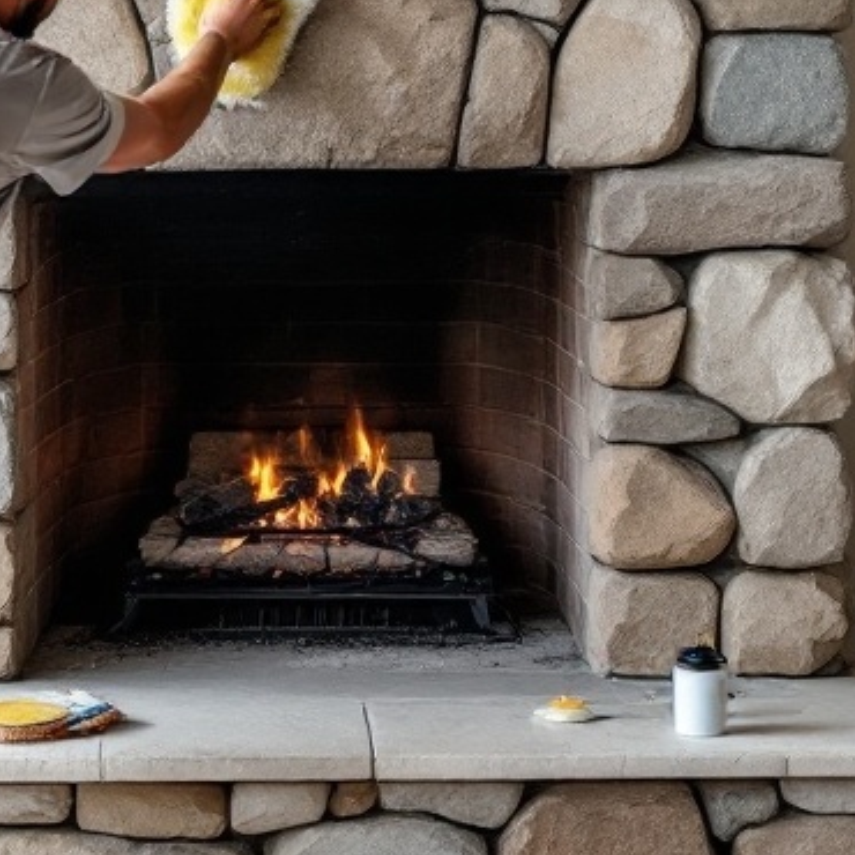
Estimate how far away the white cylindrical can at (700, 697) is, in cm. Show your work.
Endpoints: (700, 645), (700, 738)
Physical span: about 13.3 cm
Span in pixels = 738 - 645 = 93 px
Focal length: about 2130 px
Depth = focal length * physical span / span in pixels = 2130 * 13.3 / 93 = 304.6 cm
